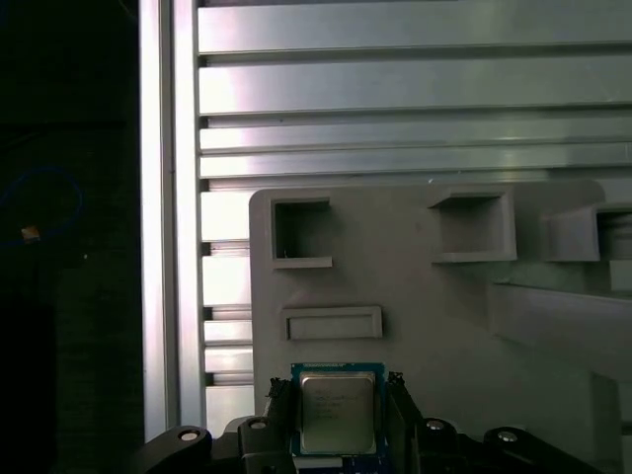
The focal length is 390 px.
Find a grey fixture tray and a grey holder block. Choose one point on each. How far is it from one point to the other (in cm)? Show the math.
Grey fixture tray: pixel (371, 274), depth ≈ 23.4 cm
Grey holder block: pixel (310, 323), depth ≈ 22.4 cm
Offset across the image ≈ 4.6 cm
Depth offset = 23.4 − 22.4 = 1.0 cm
Distance = √(offset across the image² + depth offset²) = √(4.6² + 1.0²) = 4.7 cm
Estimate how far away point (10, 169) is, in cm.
111.1
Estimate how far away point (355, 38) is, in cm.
24.8
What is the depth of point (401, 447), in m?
0.116
